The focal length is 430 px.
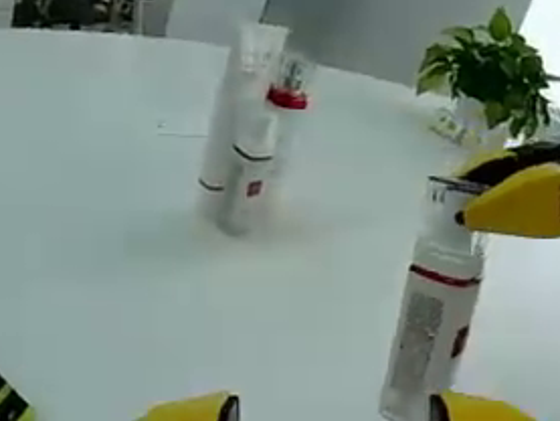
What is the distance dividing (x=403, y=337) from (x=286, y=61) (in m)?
0.278

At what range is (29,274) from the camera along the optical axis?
273 millimetres

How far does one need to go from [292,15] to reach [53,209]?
136.65 inches

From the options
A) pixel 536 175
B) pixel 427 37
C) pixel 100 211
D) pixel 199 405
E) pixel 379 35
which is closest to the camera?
pixel 199 405

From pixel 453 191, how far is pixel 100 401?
0.217m

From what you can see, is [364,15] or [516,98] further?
[364,15]

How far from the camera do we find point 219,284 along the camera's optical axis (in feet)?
1.096

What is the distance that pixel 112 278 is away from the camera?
30.1 centimetres

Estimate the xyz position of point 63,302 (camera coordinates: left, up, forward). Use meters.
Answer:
(0.151, -0.063, 0.266)

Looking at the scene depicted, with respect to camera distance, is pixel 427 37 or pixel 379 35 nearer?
pixel 427 37

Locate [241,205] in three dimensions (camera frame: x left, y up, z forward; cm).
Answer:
(3.4, 0.4, 38.2)

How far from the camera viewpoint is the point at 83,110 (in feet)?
1.746

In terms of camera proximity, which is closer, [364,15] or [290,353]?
[290,353]

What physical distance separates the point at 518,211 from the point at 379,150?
0.633 metres

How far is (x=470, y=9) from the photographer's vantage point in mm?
2306

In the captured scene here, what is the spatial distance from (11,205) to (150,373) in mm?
207

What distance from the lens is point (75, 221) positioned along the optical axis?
342 millimetres

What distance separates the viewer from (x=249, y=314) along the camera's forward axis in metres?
0.316

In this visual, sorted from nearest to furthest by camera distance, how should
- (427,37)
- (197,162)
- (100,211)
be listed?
(100,211), (197,162), (427,37)

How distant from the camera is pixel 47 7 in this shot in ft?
8.373

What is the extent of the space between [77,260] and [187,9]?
8.485ft

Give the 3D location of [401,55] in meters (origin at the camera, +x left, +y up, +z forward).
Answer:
(-0.816, 1.065, 2.720)

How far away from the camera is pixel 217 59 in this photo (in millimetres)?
1002
